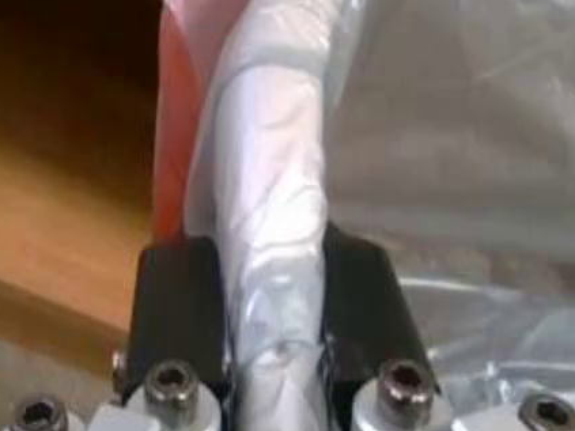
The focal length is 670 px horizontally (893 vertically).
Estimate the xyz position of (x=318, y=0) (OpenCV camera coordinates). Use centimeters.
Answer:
(0.5, -2.7, 11.5)

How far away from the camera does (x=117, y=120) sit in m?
0.515

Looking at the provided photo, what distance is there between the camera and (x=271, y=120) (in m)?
0.107

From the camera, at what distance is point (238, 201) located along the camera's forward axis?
0.355ft

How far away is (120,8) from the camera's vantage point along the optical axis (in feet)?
1.920

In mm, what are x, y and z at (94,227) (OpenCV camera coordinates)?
(-136, 6, 452)

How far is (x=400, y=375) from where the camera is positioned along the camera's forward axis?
95 mm

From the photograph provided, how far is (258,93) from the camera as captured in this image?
10.8 cm

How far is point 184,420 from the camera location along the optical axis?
0.301ft

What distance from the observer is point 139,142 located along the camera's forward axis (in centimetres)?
51.6

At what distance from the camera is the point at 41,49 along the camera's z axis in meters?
0.509
